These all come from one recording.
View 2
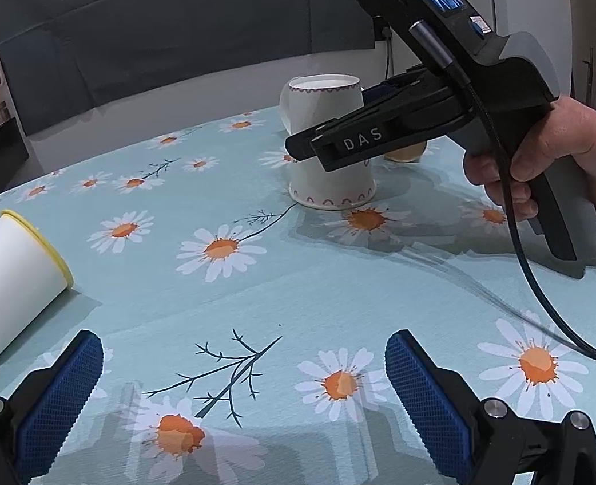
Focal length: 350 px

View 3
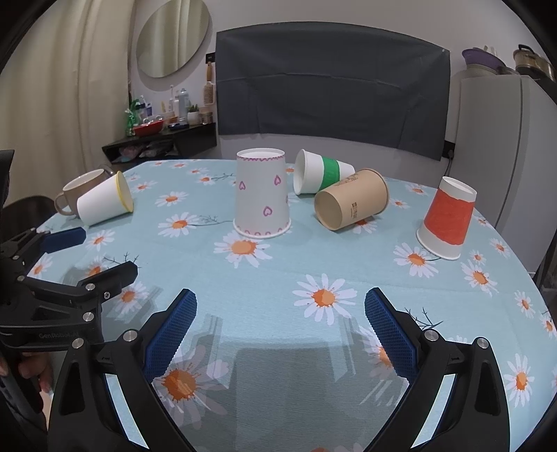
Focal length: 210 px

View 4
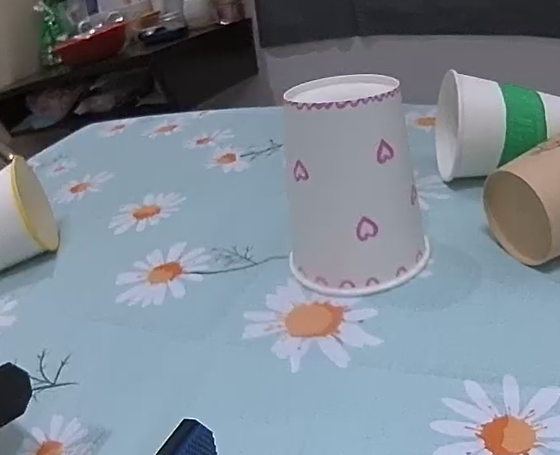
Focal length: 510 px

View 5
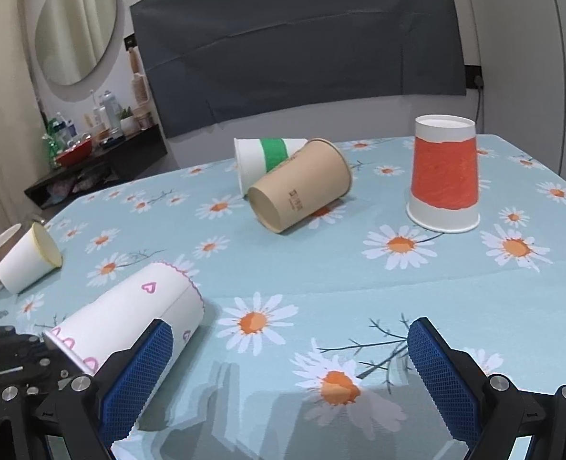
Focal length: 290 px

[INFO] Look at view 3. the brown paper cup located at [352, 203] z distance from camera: 24 cm
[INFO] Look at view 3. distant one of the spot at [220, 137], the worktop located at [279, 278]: the spot at [220, 137]
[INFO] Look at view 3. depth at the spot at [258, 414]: 9 cm
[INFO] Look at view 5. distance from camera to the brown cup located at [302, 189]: 26 cm
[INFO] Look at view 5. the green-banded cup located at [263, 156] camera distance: 34 cm
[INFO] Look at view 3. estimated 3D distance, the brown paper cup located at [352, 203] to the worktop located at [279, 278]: 12 cm
